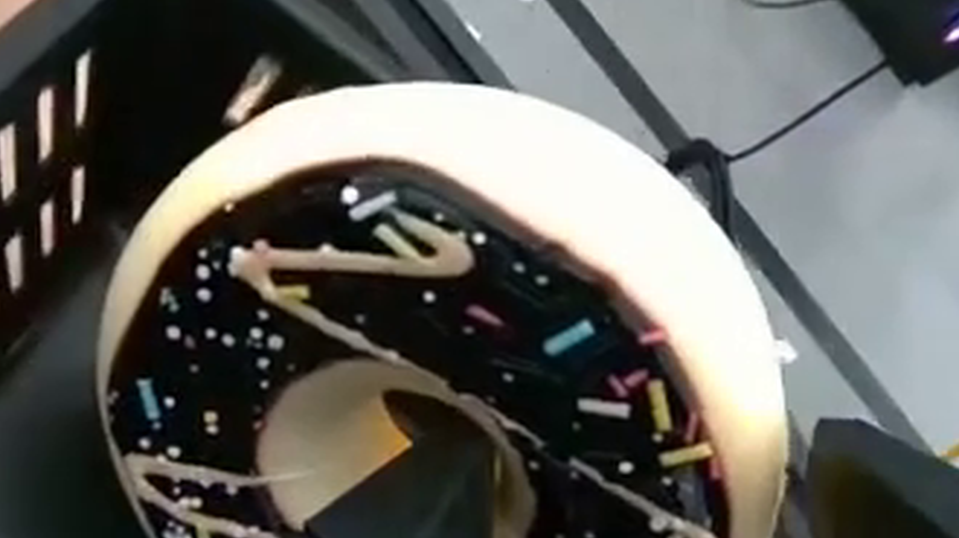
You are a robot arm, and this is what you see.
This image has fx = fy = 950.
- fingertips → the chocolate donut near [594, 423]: 1.5 centimeters
